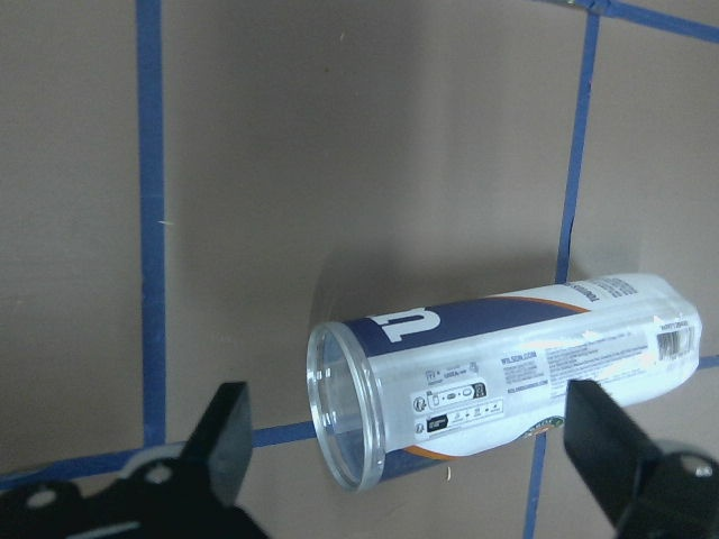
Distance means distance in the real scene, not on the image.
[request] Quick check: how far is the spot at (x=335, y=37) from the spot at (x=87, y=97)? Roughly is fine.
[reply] 0.11m
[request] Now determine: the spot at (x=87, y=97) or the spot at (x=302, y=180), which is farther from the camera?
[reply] The spot at (x=302, y=180)
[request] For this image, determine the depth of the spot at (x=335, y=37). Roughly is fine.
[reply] 0.25m
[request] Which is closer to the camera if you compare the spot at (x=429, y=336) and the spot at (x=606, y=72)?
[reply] The spot at (x=429, y=336)
